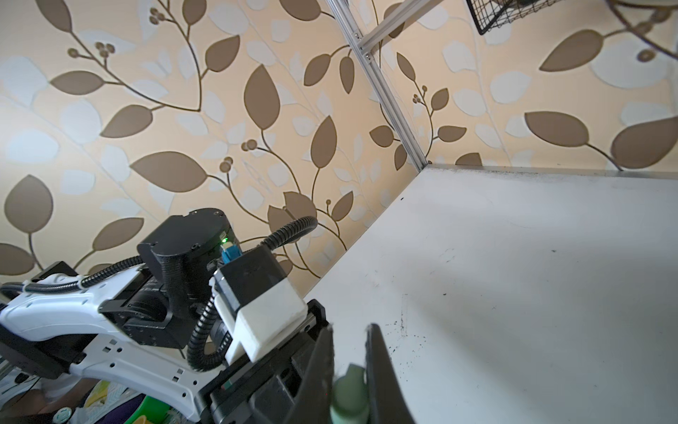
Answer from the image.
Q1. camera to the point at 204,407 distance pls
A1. 151 millimetres

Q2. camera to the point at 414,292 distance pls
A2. 498 millimetres

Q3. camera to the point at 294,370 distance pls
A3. 72 millimetres

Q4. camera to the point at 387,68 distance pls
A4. 722 millimetres

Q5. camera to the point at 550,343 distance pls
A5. 314 millimetres

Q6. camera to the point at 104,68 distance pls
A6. 519 millimetres

